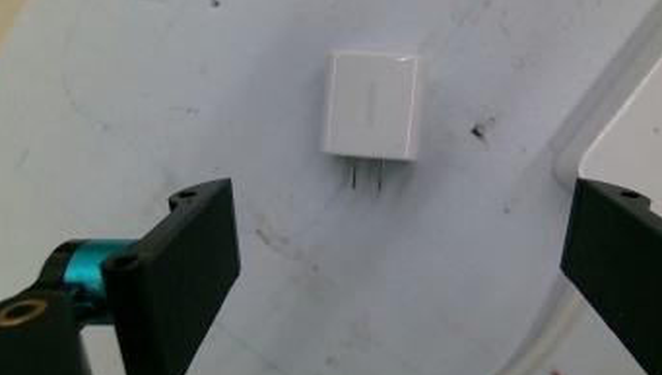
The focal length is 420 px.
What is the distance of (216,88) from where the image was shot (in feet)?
0.768

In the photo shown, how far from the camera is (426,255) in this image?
21.6 cm

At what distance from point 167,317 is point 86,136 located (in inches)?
8.23

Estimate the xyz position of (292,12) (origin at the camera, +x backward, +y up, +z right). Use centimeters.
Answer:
(-22.6, 9.2, -2.0)

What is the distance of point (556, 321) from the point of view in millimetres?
204

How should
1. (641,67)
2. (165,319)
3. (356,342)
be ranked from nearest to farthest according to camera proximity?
(165,319)
(641,67)
(356,342)

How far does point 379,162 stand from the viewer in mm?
220

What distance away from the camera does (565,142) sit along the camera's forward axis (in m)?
0.203

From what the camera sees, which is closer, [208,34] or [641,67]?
[641,67]

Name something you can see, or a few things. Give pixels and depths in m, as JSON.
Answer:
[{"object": "white wall charger", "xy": [373, 107], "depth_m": 0.192}]

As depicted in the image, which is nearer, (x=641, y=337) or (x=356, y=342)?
(x=641, y=337)

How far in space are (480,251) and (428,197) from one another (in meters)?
0.039

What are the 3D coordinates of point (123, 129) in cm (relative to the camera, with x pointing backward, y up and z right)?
(-24.4, 3.2, -11.5)

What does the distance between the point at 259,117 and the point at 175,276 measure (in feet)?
0.524

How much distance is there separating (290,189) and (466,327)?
0.118m

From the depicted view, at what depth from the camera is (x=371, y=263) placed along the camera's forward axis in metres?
0.222

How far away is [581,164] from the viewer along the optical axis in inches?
6.91

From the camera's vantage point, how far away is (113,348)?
0.249 m
